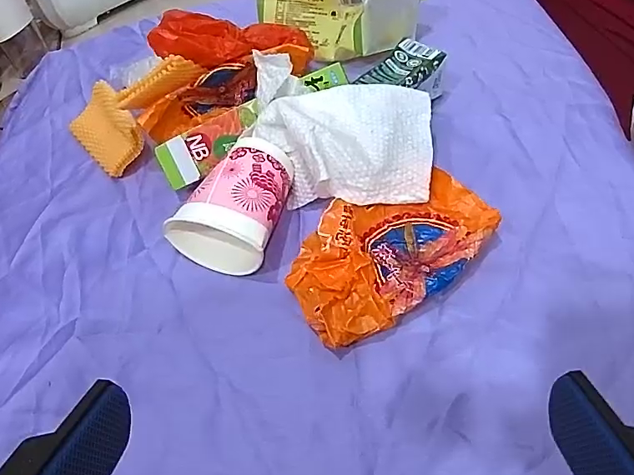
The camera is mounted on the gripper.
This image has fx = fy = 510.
Question: How big is the orange plastic wrapper @ (368, 264) along its longest side? Round it. Spell it out.
Answer: thirteen centimetres

